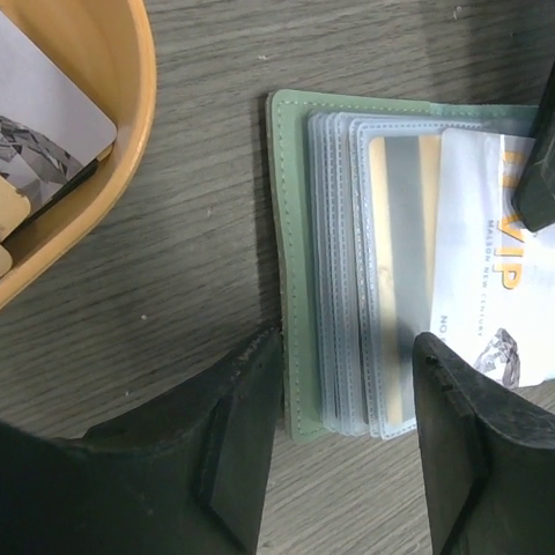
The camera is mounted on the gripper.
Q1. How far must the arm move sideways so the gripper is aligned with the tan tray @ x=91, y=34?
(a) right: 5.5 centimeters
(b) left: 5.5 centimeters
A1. b

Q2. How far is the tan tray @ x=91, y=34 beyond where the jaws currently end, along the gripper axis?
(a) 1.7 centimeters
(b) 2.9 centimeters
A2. b

